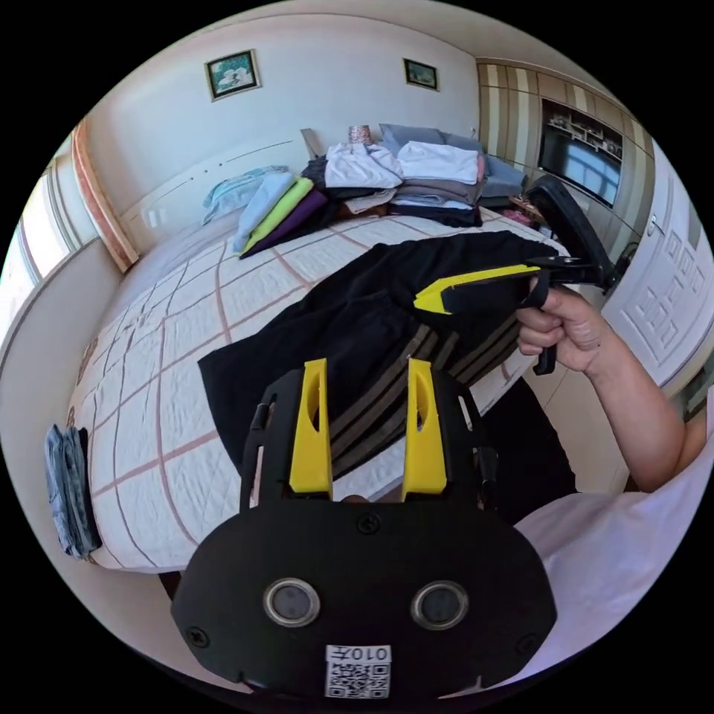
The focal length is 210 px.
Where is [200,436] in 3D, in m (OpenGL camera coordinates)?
(-0.295, -0.132, -0.310)

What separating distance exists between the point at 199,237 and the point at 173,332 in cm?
114.7

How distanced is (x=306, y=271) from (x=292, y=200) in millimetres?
334

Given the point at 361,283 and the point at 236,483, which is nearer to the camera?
the point at 236,483

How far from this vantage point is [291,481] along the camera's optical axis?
0.063m

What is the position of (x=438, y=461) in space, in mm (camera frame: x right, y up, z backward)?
(29, -35, -68)

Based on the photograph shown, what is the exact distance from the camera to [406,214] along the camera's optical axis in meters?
0.754

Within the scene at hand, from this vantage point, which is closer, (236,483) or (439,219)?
(236,483)

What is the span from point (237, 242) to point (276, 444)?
0.846 m

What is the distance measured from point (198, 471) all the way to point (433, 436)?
407 mm

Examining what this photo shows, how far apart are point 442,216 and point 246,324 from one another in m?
0.833

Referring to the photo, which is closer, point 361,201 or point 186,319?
point 186,319

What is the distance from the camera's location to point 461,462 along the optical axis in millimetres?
66

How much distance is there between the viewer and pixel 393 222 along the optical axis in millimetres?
729

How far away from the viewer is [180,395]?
0.360 metres

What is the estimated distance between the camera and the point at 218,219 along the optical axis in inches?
48.98

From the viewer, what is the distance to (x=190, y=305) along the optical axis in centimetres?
55.1

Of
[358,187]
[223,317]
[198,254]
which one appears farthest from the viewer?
[198,254]

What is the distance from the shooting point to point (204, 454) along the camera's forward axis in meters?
0.292

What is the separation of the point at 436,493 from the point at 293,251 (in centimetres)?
77.0

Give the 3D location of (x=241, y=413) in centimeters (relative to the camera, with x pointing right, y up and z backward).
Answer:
(-19.4, -7.9, -30.9)

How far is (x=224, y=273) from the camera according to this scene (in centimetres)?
63.3

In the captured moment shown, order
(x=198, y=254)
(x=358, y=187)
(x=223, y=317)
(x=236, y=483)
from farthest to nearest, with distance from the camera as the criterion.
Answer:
1. (x=198, y=254)
2. (x=358, y=187)
3. (x=223, y=317)
4. (x=236, y=483)
